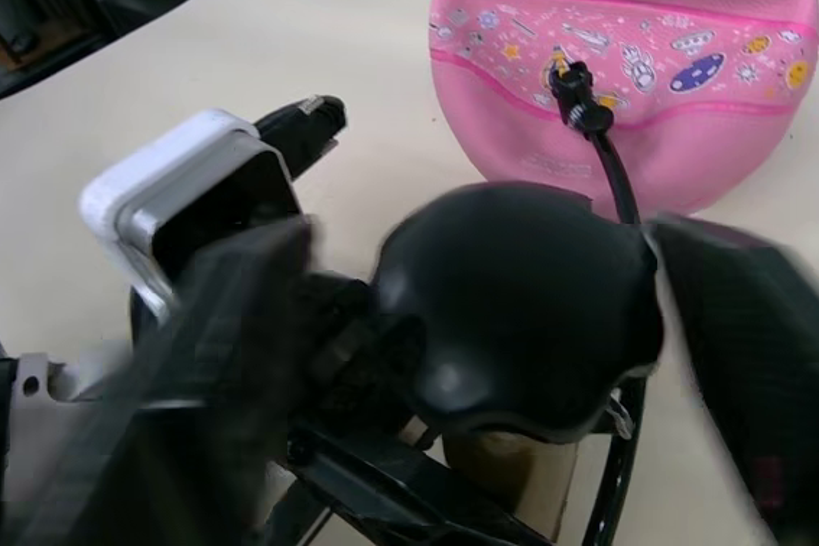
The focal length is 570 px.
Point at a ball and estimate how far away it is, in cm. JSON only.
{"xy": [643, 44], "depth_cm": 26.3}
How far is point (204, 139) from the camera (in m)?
0.146
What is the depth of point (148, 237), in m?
0.132
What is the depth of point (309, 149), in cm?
17.8
